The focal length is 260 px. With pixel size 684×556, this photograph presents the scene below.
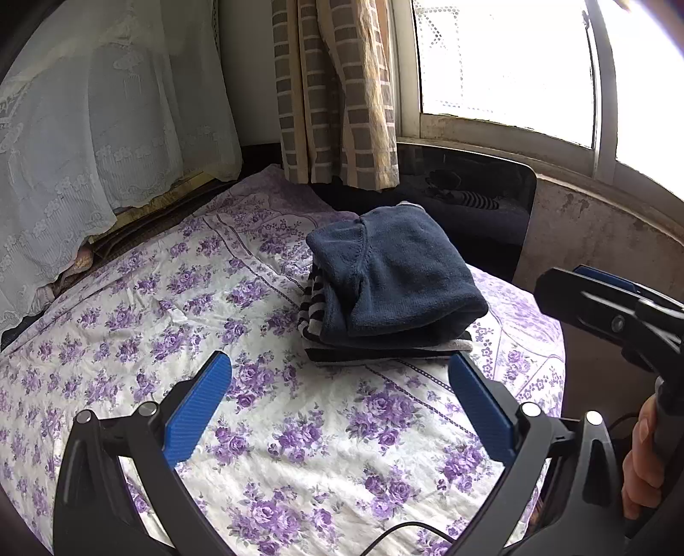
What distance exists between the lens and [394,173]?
517 millimetres

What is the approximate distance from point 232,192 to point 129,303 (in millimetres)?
384

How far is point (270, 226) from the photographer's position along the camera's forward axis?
557 mm

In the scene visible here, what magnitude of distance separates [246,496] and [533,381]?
1.177 ft

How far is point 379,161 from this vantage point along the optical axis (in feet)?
1.59

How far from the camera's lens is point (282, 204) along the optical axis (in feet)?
2.08

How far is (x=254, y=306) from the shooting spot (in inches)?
15.24

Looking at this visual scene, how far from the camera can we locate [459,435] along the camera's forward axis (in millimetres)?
226

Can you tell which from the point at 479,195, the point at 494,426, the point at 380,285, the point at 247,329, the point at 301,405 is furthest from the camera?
the point at 479,195

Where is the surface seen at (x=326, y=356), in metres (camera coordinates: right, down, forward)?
(-0.014, 0.087, 0.298)

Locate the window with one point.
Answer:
(505,56)

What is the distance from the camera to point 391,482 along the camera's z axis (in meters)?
0.20

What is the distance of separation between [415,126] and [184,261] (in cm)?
68.6

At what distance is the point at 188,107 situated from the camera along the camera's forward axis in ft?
1.82

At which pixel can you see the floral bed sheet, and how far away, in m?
(299, 448), 0.221 m

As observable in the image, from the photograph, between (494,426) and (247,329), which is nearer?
(494,426)

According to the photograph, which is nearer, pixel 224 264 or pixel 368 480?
pixel 368 480

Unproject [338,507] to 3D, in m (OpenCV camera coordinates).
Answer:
(0.000, 0.210, 0.177)

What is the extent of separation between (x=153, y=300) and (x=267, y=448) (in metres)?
0.36
